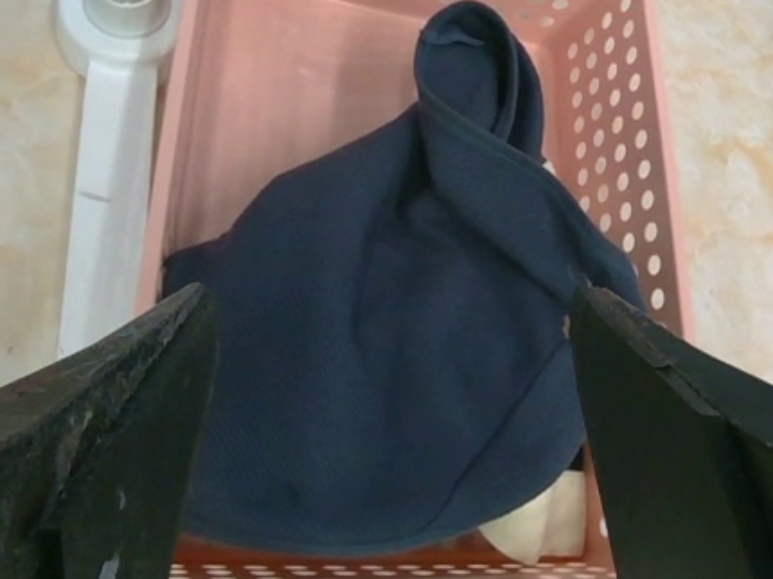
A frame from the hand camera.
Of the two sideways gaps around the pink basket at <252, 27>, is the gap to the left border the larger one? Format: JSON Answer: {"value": "no"}
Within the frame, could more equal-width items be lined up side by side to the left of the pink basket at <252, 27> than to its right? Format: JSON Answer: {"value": "no"}
